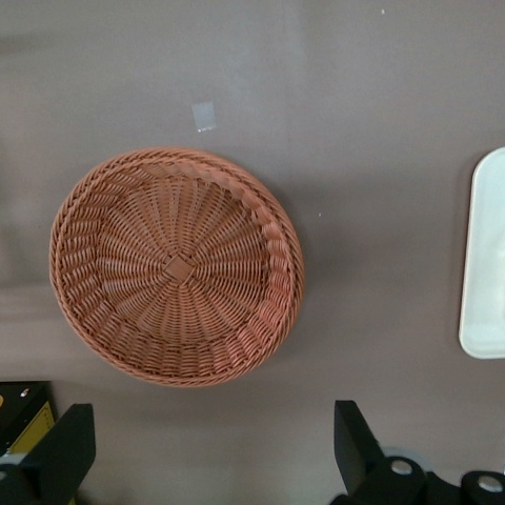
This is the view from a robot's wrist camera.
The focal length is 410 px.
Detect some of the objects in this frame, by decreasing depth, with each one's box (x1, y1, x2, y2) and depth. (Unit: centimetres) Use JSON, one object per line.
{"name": "brown wicker basket", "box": [50, 147, 304, 387], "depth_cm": 50.8}
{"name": "clear tape piece", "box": [193, 101, 217, 133], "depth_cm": 46.5}

